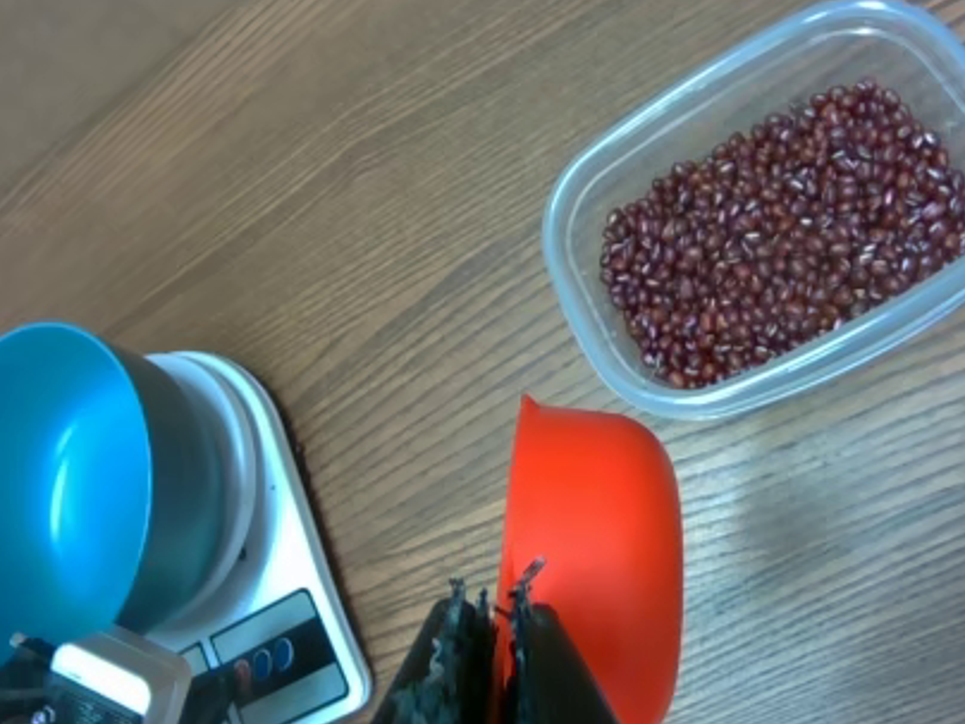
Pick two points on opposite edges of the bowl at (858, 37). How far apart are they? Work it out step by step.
True size ≈ 12.1 cm
Edges: (700, 68), (875, 356)
Apparent size = √((875 − 700)² + (356 − 68)²) = 337 px
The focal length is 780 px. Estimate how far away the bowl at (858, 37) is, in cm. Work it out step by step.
Distance = focal length × true size ÷ apparent size = 780 × 12.1 ÷ 337 = 28.0 cm
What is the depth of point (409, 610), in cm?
37.7
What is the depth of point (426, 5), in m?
0.44
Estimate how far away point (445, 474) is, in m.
0.38
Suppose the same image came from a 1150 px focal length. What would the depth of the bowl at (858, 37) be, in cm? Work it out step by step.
Distance = focal length × true size ÷ apparent size = 1150 × 12.1 ÷ 337 = 41.3 cm
